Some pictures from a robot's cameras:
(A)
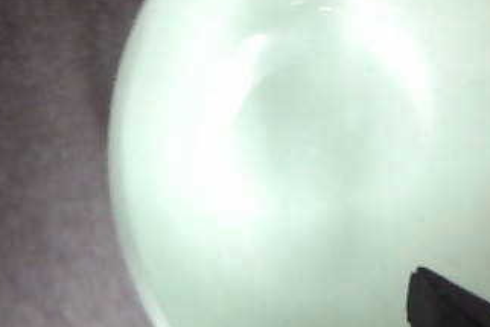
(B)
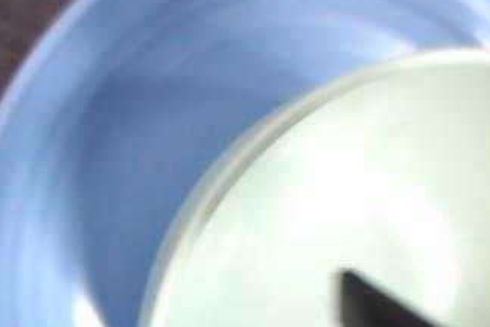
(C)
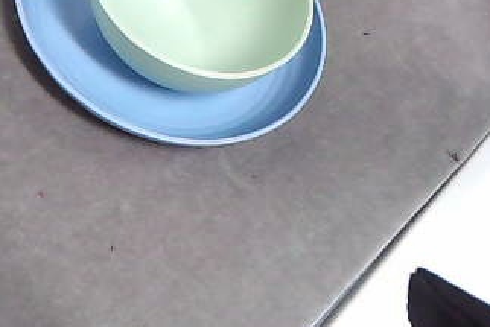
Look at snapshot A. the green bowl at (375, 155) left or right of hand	right
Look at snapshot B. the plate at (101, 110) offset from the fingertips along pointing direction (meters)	0.059
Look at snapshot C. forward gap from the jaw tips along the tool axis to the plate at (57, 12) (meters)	0.315
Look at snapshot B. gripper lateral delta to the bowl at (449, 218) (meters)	0.081 to the right
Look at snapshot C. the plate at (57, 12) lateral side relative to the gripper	left
